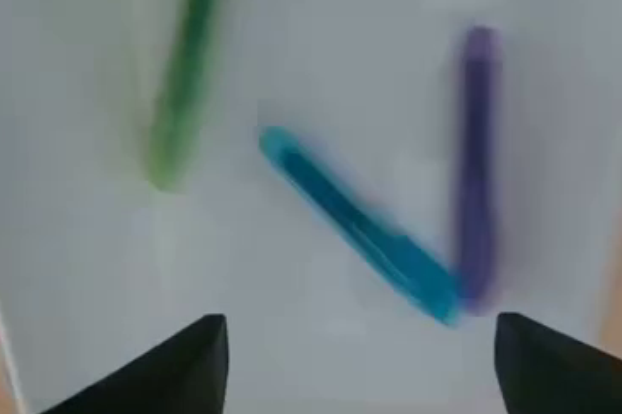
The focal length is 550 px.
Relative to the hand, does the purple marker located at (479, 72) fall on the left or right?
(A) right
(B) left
(A)
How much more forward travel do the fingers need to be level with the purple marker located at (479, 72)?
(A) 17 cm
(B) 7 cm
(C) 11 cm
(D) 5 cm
(B)
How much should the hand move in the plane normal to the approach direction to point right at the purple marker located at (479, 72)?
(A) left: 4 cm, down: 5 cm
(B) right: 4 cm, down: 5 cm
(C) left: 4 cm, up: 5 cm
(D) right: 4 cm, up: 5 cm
(D)
